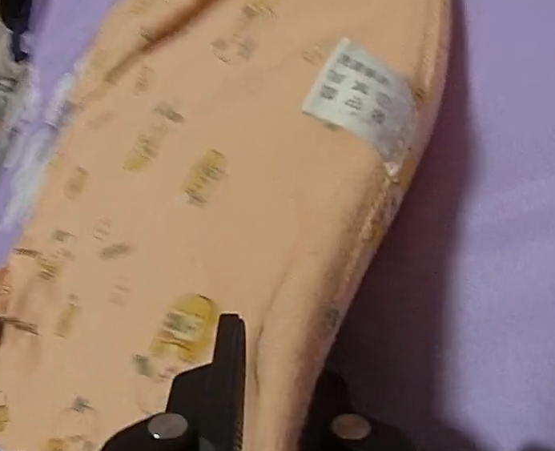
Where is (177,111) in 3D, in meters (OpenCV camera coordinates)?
(-0.049, -0.056, 0.236)

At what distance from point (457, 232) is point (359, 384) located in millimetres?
41

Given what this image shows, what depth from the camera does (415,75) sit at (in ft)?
0.407

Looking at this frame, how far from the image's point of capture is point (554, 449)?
73 millimetres

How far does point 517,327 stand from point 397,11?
105mm

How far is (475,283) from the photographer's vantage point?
3.91 inches

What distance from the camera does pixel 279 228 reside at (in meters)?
0.140

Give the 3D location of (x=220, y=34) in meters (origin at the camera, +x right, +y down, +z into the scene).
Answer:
(-0.030, -0.101, 0.246)

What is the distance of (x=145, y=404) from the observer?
15.8cm

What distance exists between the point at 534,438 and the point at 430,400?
0.082 ft

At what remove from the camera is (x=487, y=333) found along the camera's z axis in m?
0.093

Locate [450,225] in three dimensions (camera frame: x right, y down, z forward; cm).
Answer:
(4.0, 0.0, 10.9)

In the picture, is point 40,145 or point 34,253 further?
point 40,145

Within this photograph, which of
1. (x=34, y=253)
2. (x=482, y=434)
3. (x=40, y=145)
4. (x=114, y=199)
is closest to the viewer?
(x=482, y=434)

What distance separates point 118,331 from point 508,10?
7.15 inches

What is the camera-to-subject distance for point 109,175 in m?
0.272

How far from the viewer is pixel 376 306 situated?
11.5cm

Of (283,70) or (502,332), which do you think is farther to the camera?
(283,70)

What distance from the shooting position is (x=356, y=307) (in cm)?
12.0

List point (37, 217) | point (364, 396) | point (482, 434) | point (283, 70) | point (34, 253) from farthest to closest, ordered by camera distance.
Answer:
point (37, 217) > point (34, 253) > point (283, 70) > point (364, 396) > point (482, 434)

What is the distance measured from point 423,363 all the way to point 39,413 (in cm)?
19.2

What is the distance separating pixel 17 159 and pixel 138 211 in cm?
47.9
